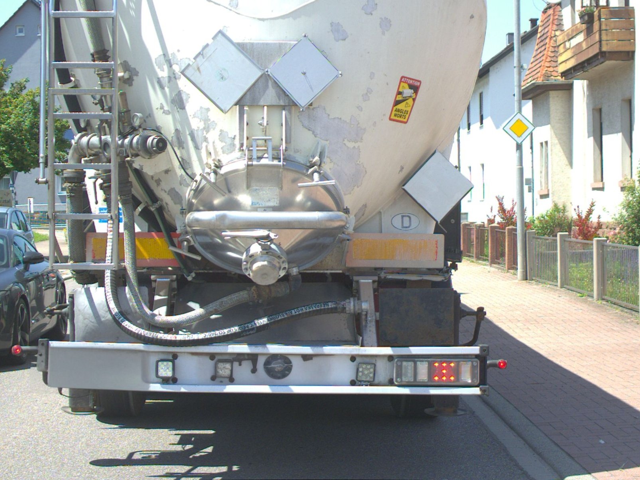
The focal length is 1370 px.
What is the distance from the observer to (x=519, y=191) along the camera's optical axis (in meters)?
49.4

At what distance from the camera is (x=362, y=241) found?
24.8ft

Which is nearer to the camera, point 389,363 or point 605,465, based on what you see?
point 389,363

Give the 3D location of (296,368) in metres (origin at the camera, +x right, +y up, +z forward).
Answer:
(-0.12, -0.66, 7.04)

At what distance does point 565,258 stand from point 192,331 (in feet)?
51.1

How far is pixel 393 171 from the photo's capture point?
7.41m

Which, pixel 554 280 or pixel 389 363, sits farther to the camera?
pixel 554 280

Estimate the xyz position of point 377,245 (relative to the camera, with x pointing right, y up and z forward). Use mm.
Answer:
(319, -30, 7632)

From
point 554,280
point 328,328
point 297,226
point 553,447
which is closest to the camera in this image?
point 297,226

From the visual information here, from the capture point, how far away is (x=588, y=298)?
768 inches

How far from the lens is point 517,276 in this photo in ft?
82.3

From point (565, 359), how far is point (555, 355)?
1.08ft

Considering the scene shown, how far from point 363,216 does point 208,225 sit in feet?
3.41

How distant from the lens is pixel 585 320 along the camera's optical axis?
650 inches

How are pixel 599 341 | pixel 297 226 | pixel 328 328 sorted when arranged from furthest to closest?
pixel 599 341
pixel 328 328
pixel 297 226

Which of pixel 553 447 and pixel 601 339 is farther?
pixel 601 339

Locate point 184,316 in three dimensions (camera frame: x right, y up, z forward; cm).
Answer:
(-72, -40, 727)

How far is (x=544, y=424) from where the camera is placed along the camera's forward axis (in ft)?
31.2

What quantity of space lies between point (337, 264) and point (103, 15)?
185 centimetres

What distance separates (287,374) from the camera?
703 centimetres

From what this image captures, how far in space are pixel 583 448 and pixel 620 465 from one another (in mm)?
650

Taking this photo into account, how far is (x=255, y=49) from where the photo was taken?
6.90m

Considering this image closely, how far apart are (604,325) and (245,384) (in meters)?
9.85
